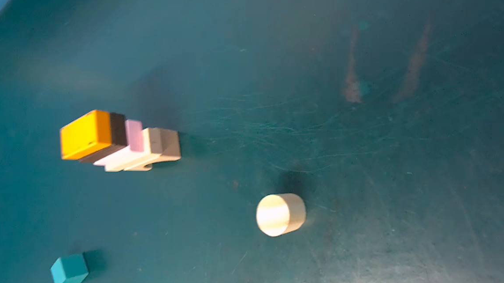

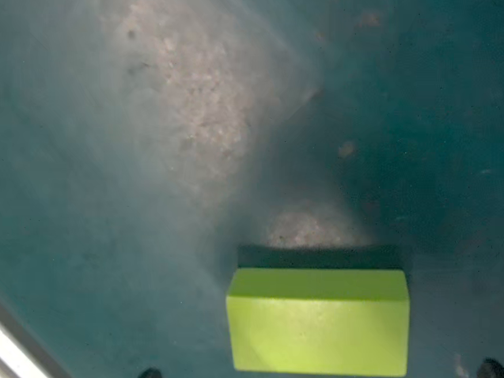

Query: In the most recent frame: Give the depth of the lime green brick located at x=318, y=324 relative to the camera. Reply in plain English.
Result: 108 mm, roughly.
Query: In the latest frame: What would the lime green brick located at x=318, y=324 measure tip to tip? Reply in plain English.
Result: Around 50 mm, longest side.
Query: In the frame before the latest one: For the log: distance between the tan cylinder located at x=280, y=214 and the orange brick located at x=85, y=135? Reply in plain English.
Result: About 185 mm, straight-line.
